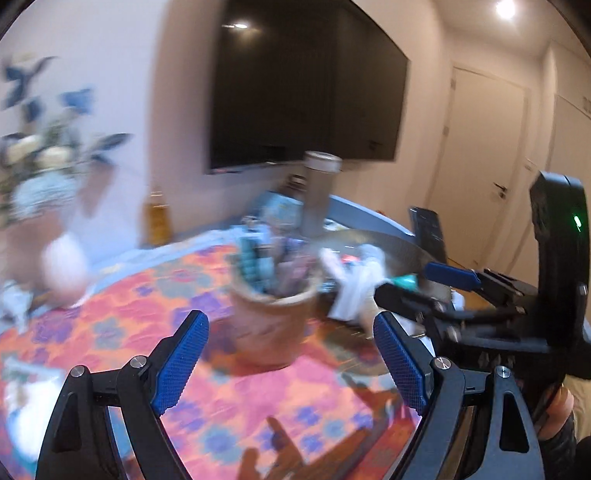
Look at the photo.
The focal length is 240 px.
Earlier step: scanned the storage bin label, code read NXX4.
**Estimate the real-world distance between the woven cup seen at (x=270, y=323) and the tabletop seen at (x=222, y=401). Reply in plain English.**
From the woven cup seen at (x=270, y=323) to the tabletop seen at (x=222, y=401) it is 4.4 inches.

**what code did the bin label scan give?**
NXX4

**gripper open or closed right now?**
The gripper is open.

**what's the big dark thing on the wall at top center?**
a wall-mounted TV

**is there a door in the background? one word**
Yes

**How far off is pixel (x=428, y=242) from pixel (x=224, y=351)? Reply in plain English.**
The distance from pixel (x=224, y=351) to pixel (x=428, y=242) is 16.7 inches.

**how much behind pixel (x=304, y=432) is pixel (x=224, y=351)
Reply in plain English.**
Pixel (x=224, y=351) is more remote from the camera than pixel (x=304, y=432) by 3.1 inches.

